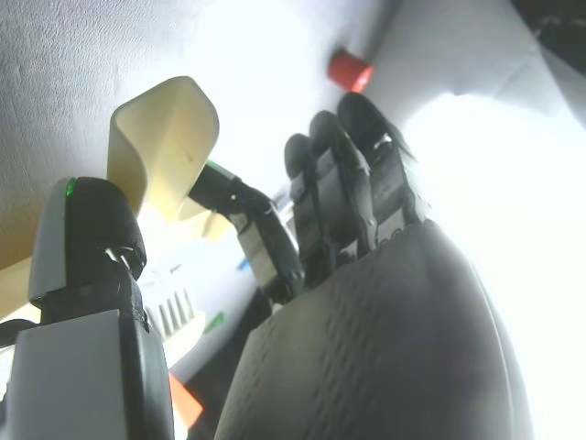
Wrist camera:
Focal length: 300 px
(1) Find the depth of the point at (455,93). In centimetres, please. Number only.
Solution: 31.6
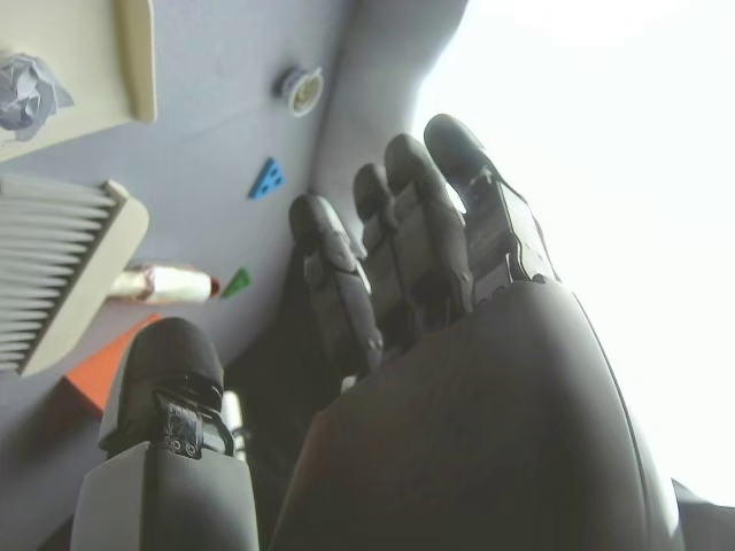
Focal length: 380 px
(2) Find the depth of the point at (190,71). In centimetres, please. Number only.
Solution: 25.7
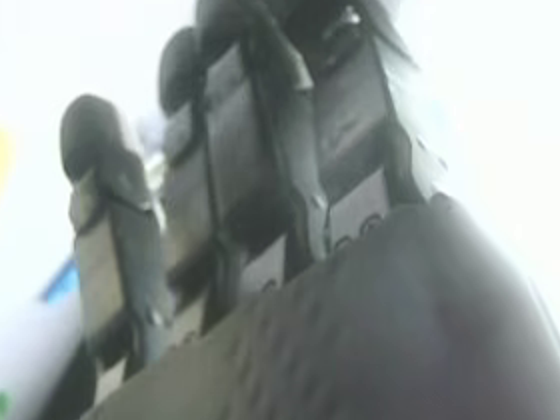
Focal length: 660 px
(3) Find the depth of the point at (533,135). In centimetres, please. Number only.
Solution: 39.4
